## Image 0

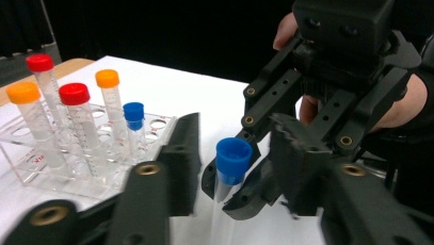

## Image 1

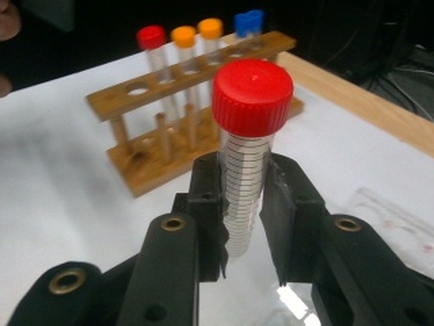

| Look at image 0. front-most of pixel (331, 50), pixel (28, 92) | pixel (331, 50) |
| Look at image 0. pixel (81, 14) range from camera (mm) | 1238 |
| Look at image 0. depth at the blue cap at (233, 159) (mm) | 104 |
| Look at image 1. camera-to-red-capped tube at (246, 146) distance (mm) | 71 |
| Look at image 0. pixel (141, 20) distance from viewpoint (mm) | 1089 |
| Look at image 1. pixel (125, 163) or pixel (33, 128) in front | pixel (125, 163) |
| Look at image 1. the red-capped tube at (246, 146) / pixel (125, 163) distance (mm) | 253 |
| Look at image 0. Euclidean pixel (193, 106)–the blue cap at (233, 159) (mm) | 319 |
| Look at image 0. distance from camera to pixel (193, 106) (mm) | 415 |
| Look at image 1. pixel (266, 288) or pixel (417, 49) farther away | pixel (417, 49) |
